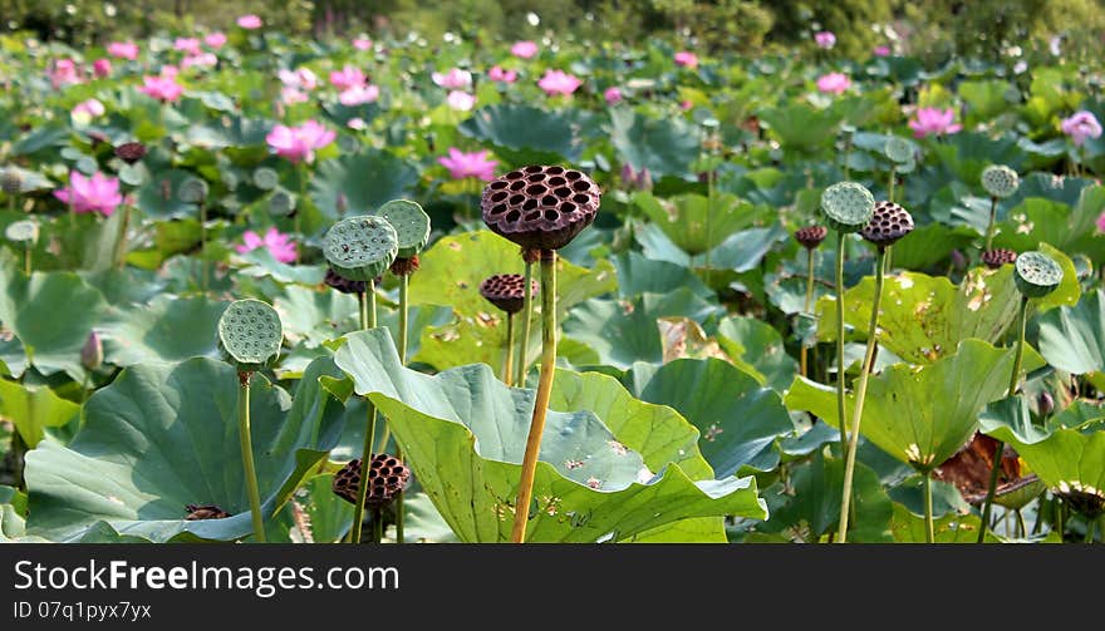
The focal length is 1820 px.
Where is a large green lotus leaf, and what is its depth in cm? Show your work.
Location: (490, 454)
Opposite edges: (335, 356), (761, 518)
Span in pixels = √((761 - 335)² + (518 - 356)²) = 456 px
True span ≈ 47.9 cm
Depth = focal length · true span / span in pixels = 1820 · 47.9 / 456 = 191.2 cm
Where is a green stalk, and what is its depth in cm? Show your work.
Location: (859, 400)
Opposite edges: (839, 541), (884, 247)
Span in pixels = √((884 - 839)² + (541 - 247)²) = 297 px
True span ≈ 37.8 cm
Depth = focal length · true span / span in pixels = 1820 · 37.8 / 297 = 231.6 cm
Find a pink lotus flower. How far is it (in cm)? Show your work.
Location: (299, 141)
Opposite edges: (265, 141), (335, 136)
Span in pixels = √((335 - 265)² + (141 - 136)²) = 70 px
True span ≈ 18.0 cm
Depth = focal length · true span / span in pixels = 1820 · 18.0 / 70 = 468.0 cm
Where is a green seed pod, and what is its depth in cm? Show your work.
Location: (361, 247)
Opposite edges: (323, 252), (398, 241)
Span in pixels = √((398 - 323)² + (252 - 241)²) = 76 px
True span ≈ 7.9 cm
Depth = focal length · true span / span in pixels = 1820 · 7.9 / 76 = 189.2 cm
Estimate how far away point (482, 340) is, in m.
2.888
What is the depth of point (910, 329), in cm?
293.2
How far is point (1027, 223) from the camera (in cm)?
383.4
